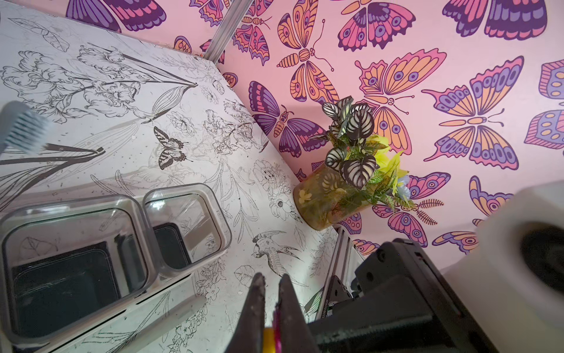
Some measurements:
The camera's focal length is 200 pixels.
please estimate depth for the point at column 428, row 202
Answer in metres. 0.555 m
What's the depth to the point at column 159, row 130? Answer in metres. 0.377 m
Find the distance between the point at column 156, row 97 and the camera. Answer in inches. 16.5 in
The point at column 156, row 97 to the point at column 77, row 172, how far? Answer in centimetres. 22.5 cm
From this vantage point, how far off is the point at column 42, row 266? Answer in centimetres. 18.1 cm
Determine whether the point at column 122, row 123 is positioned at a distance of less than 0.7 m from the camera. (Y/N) Y
